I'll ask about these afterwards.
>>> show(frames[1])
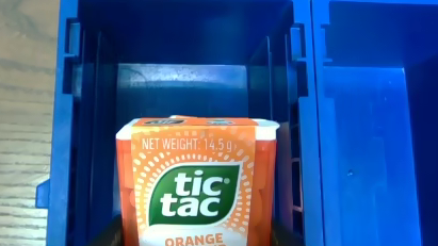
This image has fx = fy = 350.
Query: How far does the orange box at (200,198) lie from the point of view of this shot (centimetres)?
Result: 7.6 cm
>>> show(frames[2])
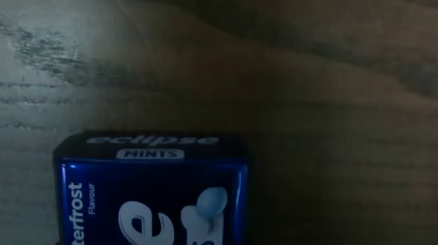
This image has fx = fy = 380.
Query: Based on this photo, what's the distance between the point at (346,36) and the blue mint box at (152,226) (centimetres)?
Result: 6.4 cm
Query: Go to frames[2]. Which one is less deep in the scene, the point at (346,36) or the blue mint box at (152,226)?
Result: The blue mint box at (152,226)
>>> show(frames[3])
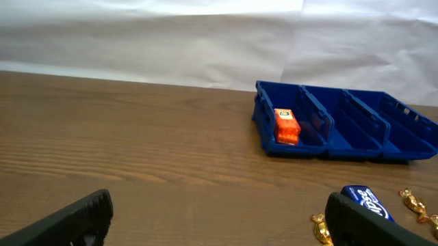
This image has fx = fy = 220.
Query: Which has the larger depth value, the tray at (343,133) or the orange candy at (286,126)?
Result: The tray
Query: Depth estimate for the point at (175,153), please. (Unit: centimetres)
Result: 37.8 cm
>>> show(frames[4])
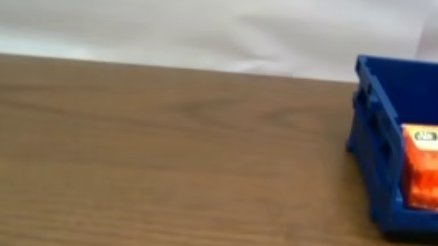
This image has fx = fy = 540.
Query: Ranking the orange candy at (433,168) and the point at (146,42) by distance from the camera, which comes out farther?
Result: The point at (146,42)
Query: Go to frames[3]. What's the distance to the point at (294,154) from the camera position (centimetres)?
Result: 39.1 cm
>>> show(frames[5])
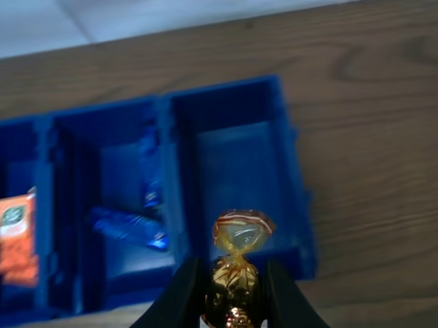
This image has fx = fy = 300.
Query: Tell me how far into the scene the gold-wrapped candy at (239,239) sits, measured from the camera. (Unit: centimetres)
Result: 8.7 cm
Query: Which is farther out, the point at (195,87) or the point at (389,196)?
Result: The point at (195,87)
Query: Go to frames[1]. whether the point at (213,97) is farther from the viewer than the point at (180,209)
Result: Yes
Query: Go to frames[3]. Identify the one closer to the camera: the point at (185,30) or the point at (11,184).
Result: The point at (11,184)
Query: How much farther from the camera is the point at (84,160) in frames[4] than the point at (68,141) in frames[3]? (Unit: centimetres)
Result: 7.7 cm
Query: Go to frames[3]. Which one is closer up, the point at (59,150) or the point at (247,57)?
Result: The point at (59,150)
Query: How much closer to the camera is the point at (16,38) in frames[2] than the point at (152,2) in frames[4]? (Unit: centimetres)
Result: 51.4 cm
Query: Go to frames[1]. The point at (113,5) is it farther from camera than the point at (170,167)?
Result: Yes
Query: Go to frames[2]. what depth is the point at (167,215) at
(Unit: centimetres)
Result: 7.3 cm
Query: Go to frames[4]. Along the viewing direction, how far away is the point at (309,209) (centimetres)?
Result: 40.9 cm
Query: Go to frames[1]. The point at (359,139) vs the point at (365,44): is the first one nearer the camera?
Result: No
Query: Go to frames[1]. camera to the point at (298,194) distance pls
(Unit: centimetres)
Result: 13.3 cm
